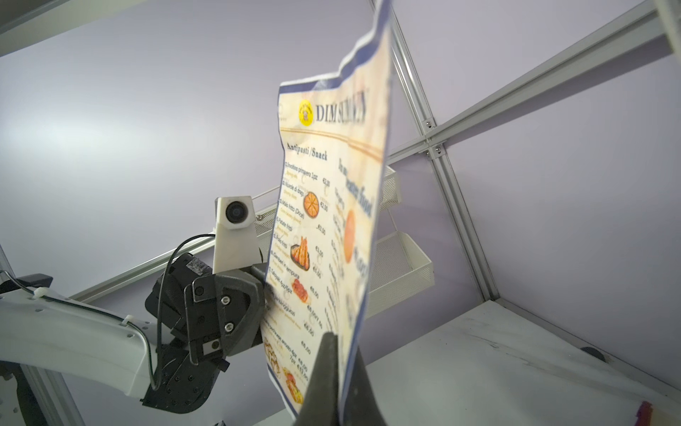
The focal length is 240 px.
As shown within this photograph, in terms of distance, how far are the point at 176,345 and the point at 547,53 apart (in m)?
0.547

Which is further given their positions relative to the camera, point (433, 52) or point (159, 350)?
point (433, 52)

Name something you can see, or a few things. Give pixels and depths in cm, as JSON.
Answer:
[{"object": "sheet", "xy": [324, 222], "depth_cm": 11.2}]

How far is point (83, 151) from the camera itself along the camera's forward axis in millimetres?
544

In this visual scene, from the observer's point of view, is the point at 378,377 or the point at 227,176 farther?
the point at 227,176

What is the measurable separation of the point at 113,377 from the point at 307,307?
0.926 ft

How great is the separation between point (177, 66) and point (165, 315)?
53.6cm

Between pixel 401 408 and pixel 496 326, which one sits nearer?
pixel 401 408

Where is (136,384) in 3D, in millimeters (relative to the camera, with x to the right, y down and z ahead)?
(-213, 175, 254)

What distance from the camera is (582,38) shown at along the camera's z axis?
23.4 cm

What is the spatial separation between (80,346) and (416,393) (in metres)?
0.483

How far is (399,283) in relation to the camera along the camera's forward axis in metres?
0.436

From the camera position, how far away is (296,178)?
138 mm

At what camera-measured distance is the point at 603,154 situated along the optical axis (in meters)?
0.281

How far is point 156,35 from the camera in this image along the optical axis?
551 millimetres

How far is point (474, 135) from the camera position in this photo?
468 millimetres

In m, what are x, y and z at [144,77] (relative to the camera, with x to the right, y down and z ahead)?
(-0.444, -0.280, 0.551)

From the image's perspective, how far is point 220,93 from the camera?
56.2cm
